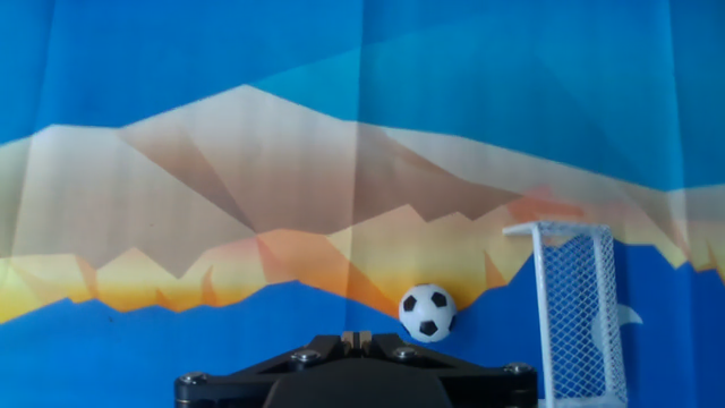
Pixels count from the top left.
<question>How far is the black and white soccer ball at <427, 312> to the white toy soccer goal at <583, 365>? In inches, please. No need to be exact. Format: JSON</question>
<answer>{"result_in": 4}</answer>
